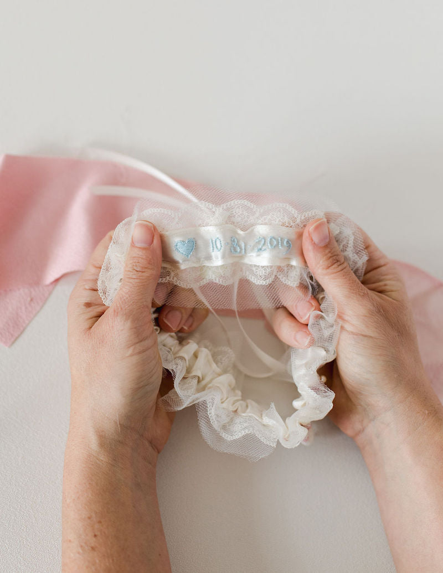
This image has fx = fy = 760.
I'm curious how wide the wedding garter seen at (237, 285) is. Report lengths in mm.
165mm
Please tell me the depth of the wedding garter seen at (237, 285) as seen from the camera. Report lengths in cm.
47.6cm
